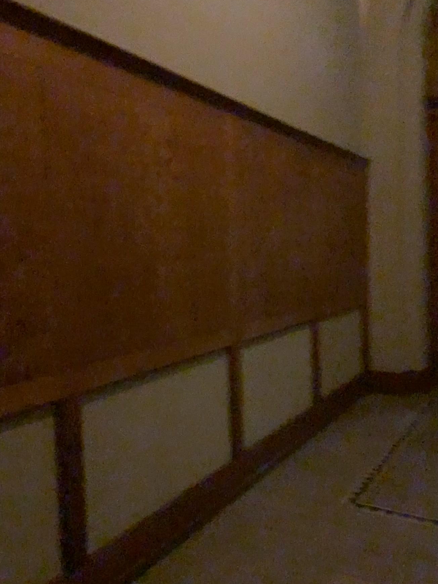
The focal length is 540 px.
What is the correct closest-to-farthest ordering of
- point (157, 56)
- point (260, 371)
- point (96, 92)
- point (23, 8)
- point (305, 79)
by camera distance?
point (23, 8) → point (96, 92) → point (157, 56) → point (260, 371) → point (305, 79)

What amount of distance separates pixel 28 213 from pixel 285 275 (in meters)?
2.36

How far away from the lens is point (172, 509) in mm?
2730

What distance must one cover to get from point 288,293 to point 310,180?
39.9 inches

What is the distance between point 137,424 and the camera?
252 cm

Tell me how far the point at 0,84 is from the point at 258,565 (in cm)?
221

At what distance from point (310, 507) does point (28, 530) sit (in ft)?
5.13

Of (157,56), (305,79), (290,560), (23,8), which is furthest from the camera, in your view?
(305,79)

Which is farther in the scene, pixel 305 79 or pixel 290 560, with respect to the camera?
pixel 305 79

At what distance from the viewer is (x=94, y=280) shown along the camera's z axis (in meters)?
2.21

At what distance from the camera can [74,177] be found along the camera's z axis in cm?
210

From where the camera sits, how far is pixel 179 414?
2836 mm

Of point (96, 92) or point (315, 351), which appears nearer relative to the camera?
point (96, 92)

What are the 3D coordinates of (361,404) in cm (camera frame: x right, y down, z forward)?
(129, 102, 492)

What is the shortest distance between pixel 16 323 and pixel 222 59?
2.11 metres

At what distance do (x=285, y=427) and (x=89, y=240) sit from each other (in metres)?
2.44

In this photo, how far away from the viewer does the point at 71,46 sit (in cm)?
206

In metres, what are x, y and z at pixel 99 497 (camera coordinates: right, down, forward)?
(-0.50, 0.87, 2.29)

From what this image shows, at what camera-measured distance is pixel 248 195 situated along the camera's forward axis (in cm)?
340

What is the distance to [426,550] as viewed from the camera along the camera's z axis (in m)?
2.51

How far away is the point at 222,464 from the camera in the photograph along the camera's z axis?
3227 millimetres

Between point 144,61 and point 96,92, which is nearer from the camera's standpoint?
point 96,92

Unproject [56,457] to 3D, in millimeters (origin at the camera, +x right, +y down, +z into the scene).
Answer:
(-620, 630, 2066)
